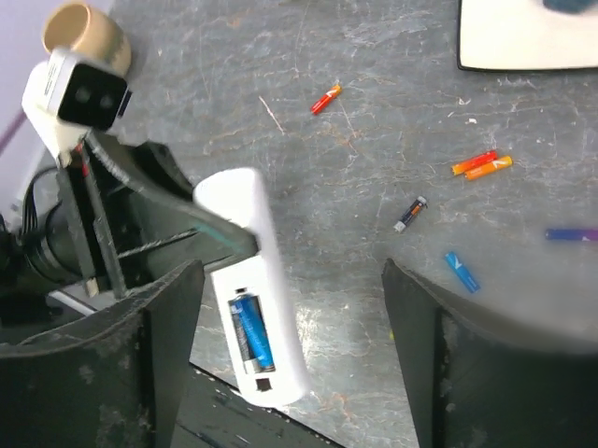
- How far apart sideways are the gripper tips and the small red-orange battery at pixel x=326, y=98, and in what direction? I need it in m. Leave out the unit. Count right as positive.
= 0.041
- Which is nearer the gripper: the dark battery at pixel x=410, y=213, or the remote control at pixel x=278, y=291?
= remote control
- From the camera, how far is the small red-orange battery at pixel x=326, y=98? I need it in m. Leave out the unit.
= 0.430
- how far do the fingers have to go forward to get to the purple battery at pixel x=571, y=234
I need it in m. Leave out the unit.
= 0.112
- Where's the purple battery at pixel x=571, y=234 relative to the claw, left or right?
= right
